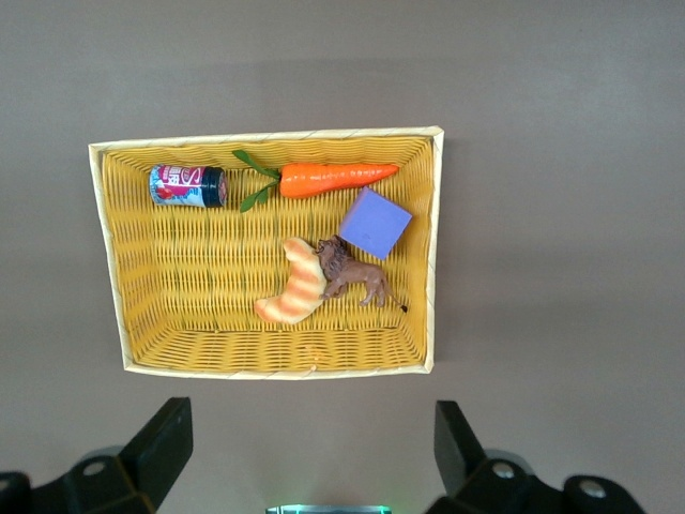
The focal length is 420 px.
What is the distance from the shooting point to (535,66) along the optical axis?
0.49 m

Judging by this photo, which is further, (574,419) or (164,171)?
(574,419)

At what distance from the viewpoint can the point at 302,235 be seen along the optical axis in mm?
532

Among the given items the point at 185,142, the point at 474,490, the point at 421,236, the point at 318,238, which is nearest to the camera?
the point at 474,490

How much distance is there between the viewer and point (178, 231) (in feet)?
1.75

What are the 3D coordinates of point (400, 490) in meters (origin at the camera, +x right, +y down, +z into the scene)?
(0.085, 0.354, 0.626)

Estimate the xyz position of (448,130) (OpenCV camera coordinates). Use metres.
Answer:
(0.127, -0.157, 0.504)

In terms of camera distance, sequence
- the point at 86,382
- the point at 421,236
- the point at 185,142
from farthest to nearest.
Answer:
the point at 86,382
the point at 421,236
the point at 185,142

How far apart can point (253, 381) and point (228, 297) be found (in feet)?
0.43

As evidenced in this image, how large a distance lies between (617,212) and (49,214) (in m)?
0.73

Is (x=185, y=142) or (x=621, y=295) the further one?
(x=621, y=295)

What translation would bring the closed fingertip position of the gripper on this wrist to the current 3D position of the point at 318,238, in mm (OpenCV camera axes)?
(-24, -86, 369)

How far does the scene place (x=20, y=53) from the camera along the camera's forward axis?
49.2 cm

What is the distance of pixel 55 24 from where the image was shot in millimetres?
484

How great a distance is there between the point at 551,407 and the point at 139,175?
63.6 cm

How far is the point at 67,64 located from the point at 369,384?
0.56m

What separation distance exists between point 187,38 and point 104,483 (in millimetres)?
514

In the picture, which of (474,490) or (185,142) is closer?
(474,490)

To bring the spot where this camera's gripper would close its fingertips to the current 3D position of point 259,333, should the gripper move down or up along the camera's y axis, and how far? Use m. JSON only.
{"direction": "down", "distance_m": 0.042}

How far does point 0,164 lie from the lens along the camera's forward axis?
52.2 centimetres

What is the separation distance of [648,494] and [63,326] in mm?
887

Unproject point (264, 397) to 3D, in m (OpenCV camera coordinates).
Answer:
(-0.115, 0.199, 0.592)

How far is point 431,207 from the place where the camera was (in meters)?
0.46

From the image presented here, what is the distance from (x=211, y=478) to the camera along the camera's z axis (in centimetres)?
62.6

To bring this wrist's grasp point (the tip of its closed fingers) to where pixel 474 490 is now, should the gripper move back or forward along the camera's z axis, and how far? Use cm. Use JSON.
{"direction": "back", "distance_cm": 6.7}

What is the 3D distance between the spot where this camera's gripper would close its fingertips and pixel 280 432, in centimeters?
48.9

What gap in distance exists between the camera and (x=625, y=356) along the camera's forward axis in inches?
22.33
